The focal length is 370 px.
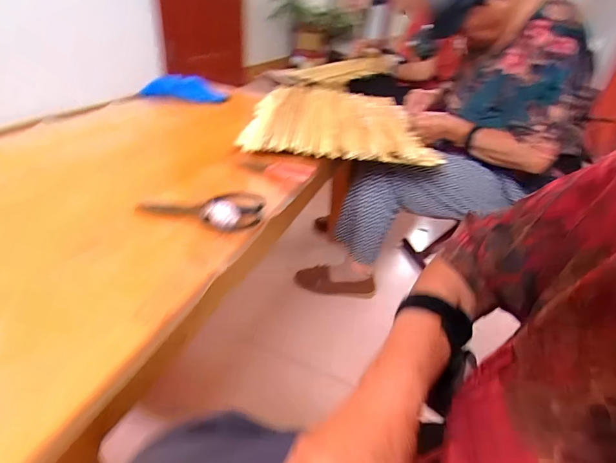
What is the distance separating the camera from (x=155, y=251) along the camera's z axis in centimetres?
52.7

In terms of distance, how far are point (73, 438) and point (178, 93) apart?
895mm

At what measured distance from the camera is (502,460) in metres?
0.219

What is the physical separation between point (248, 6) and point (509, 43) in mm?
2246

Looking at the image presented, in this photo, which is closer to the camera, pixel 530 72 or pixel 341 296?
pixel 530 72

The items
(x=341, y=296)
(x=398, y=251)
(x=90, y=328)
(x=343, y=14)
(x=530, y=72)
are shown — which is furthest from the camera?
(x=343, y=14)

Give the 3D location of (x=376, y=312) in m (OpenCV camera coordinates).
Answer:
(0.197, 0.232, 1.070)

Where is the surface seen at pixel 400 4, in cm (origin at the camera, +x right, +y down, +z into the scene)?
(39.4, -97.1, 160.0)

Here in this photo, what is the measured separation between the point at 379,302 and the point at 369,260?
147 millimetres

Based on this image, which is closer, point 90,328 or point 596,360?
point 596,360

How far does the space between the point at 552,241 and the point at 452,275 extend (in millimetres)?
92

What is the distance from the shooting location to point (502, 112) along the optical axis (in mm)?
775

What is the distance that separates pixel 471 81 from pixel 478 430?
2.775ft

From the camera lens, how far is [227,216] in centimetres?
55.5

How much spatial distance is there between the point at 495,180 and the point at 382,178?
254 millimetres

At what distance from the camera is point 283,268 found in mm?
1224

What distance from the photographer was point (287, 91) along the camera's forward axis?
3.589 feet

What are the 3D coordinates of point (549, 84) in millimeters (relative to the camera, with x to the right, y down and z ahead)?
(445, -271, 690)

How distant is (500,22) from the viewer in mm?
743

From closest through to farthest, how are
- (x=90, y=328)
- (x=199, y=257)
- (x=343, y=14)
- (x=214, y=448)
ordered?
(x=214, y=448) → (x=90, y=328) → (x=199, y=257) → (x=343, y=14)

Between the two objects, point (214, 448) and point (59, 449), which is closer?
point (59, 449)

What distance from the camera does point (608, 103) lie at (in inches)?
67.62

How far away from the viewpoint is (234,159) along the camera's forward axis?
2.434ft
